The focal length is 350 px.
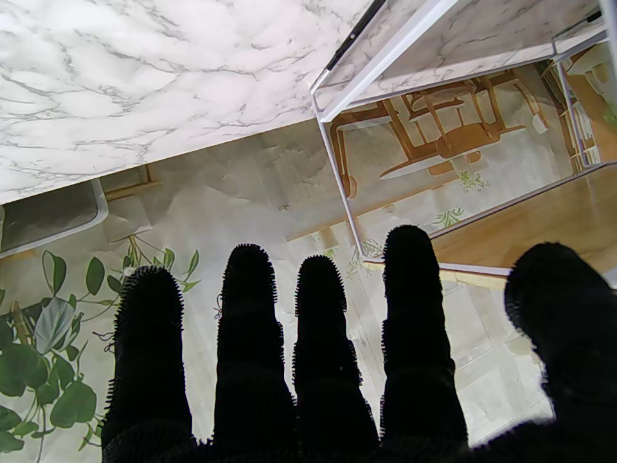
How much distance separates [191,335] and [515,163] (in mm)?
792

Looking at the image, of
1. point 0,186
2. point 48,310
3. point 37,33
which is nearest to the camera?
point 37,33

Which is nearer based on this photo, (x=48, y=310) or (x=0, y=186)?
(x=0, y=186)

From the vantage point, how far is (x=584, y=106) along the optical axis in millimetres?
905

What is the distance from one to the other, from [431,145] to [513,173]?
22.3 centimetres

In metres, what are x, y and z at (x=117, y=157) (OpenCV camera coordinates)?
(-0.191, -0.074, 0.368)

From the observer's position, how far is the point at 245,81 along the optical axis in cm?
27.8

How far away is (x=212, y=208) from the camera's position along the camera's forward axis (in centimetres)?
64.7

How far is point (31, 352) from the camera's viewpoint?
1.877ft

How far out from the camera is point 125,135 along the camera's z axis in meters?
0.31

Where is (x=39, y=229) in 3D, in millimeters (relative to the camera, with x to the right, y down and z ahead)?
(-437, -3, 598)

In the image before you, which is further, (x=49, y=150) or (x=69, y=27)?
(x=49, y=150)

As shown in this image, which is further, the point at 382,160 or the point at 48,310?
the point at 382,160

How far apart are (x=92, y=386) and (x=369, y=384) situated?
46.9 cm

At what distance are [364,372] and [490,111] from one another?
658 mm

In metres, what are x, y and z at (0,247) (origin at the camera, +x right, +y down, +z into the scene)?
(-0.488, 0.025, 0.586)

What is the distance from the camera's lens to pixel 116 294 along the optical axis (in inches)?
23.77

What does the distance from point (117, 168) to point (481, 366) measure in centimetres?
74.0

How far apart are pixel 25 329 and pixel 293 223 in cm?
45.9

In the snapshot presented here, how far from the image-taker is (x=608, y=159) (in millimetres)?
911

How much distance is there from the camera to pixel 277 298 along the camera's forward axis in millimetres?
643

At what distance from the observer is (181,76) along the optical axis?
0.776ft

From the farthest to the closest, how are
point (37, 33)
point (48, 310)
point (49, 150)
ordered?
point (48, 310), point (49, 150), point (37, 33)
